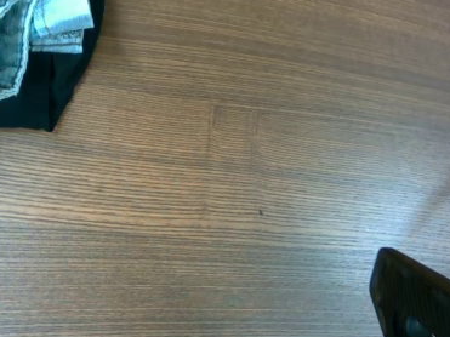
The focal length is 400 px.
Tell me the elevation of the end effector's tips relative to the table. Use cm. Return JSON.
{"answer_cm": 18.2}
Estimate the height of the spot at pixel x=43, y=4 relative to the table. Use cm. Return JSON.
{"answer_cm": 5.7}
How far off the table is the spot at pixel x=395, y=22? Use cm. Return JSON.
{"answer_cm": 0.0}
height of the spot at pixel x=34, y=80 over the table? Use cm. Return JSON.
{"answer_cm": 2.9}
